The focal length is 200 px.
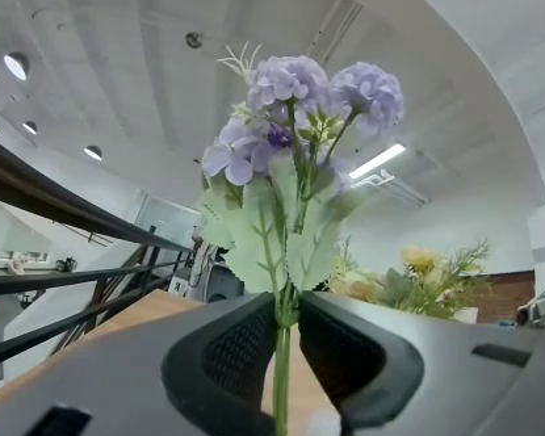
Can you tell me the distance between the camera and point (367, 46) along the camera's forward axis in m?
1.64

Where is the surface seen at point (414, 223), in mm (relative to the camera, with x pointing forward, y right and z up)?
(3314, 2713, -163)

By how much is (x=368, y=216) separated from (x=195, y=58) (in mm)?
4898

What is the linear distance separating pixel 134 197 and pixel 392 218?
23.818ft

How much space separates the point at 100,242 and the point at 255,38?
5003 mm

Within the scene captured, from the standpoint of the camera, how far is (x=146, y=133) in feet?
15.98

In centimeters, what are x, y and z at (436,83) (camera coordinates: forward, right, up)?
(168.1, 205.3, 163.7)

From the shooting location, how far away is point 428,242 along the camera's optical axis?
2.92 metres

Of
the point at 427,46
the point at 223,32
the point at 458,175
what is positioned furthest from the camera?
the point at 458,175

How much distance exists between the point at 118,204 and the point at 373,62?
23.006 feet

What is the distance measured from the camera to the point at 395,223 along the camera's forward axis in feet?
12.33

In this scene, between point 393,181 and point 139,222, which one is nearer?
point 393,181

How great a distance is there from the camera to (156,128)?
14.837 ft

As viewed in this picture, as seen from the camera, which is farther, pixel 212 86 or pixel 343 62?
pixel 212 86

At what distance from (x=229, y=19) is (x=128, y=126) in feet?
15.51

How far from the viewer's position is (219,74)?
2651 mm

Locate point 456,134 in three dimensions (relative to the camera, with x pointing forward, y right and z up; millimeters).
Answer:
(2131, 2758, 1189)

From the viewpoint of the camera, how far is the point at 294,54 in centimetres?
205.0

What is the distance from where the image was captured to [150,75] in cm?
285.8

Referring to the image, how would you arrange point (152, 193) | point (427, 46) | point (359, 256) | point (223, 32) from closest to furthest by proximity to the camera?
point (427, 46), point (223, 32), point (359, 256), point (152, 193)

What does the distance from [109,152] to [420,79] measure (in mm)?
7859

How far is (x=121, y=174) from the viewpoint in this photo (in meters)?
5.27

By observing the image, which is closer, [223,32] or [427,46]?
[427,46]
